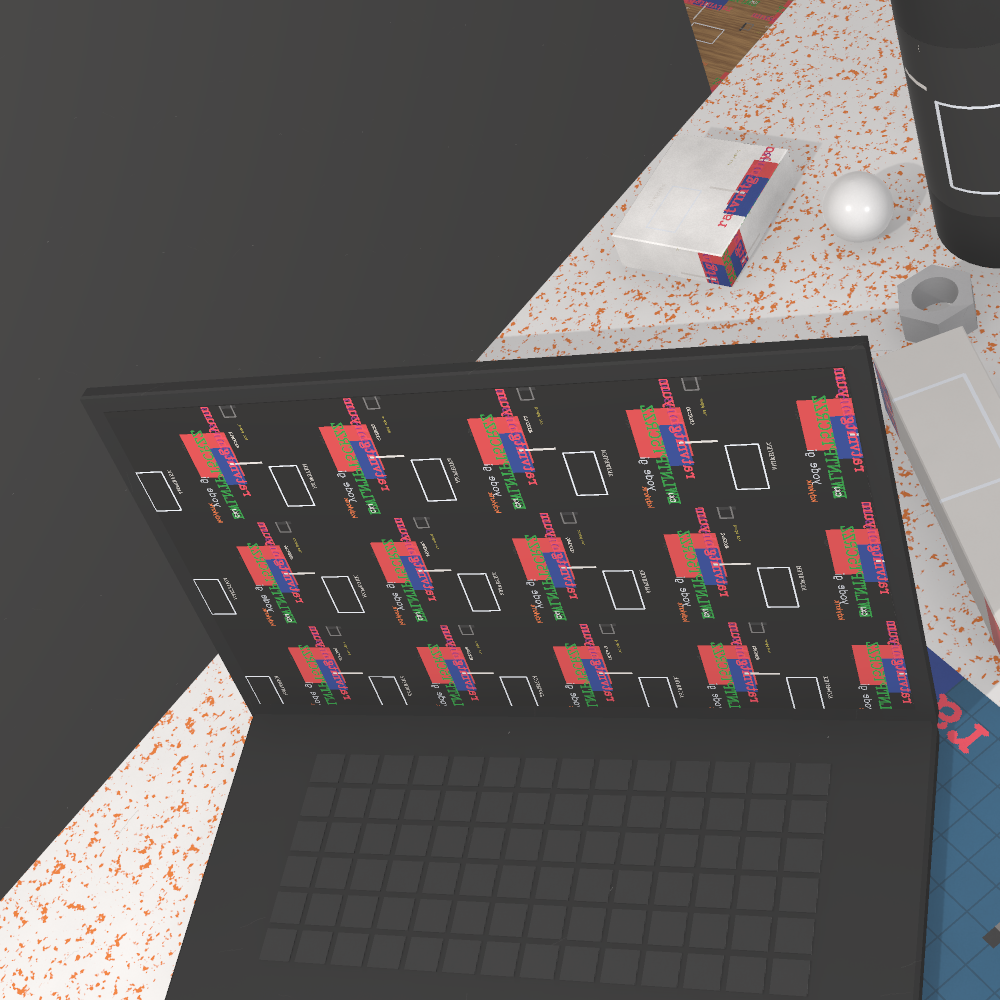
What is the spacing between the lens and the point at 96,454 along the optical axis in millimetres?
1109

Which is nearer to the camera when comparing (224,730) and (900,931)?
(900,931)

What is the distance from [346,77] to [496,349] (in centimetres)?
21.0

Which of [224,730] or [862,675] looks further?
[224,730]

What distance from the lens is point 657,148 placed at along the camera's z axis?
141.3 centimetres

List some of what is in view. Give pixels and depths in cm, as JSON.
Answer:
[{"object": "nut", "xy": [934, 292], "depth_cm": 99.0}, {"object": "ball", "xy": [857, 206], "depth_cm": 101.3}]

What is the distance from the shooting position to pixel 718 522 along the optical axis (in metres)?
0.778

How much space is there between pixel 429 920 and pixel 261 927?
8.7cm

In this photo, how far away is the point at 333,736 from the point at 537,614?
151 mm

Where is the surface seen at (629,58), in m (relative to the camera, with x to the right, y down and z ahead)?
(0.096, -0.326, 1.349)

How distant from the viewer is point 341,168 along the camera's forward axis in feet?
3.853

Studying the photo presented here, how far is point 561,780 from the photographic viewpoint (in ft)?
2.867

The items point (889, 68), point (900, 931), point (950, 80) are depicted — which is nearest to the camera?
point (900, 931)

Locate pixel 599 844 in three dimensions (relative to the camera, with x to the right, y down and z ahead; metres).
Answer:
(0.046, 0.160, 0.846)

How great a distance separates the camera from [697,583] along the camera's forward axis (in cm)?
80.7

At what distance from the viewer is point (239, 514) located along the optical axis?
2.798 ft

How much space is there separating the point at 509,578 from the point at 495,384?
4.56 inches

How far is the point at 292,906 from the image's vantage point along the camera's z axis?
2.887 feet
